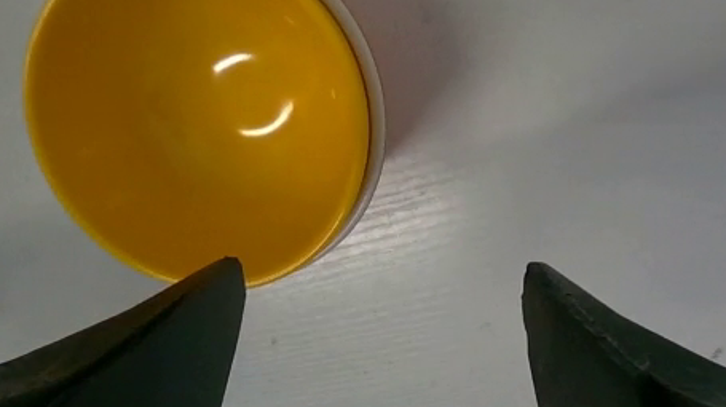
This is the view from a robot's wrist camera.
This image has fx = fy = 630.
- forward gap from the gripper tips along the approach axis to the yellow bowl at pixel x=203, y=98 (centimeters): 9.3
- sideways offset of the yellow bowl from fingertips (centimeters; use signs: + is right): -6.8
